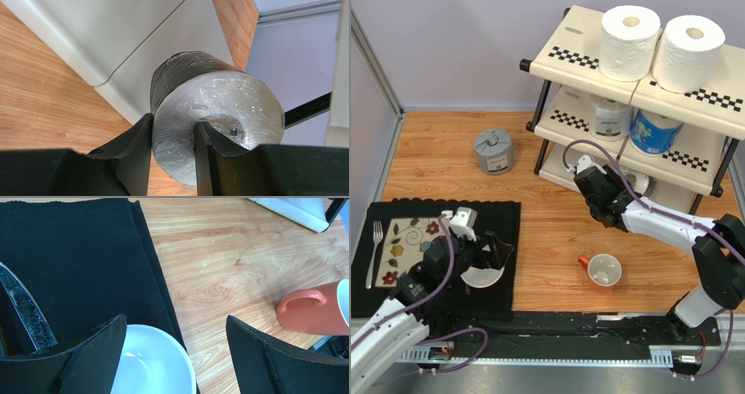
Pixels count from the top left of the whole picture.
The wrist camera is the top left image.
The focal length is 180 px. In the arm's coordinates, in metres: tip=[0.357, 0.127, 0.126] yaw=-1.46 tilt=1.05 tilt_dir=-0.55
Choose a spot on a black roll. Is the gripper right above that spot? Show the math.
Black roll: at (184, 67)
Going straight down, the gripper lands at: (117, 105)
Error right in the image ≈ 0.013 m
Error up in the image ≈ 0.043 m
Image right, in the arm's axes = (cos(yaw), sin(yaw)) = (cos(-1.46), sin(-1.46)) = (0.111, -0.994)
Image up, in the arm's axes = (-sin(yaw), cos(yaw)) = (0.994, 0.111)
Move = error right * image right + error up * image up = 0.013 * (0.111, -0.994) + 0.043 * (0.994, 0.111) = (0.044, -0.008) m
Target = tip + move = (0.357, 0.127) + (0.044, -0.008) = (0.401, 0.119) m
Length of the move = sqrt(0.044^2 + (-0.008)^2) = 0.045 m
Lined up (within 0.02 m)? 0.045 >= 0.02, so no
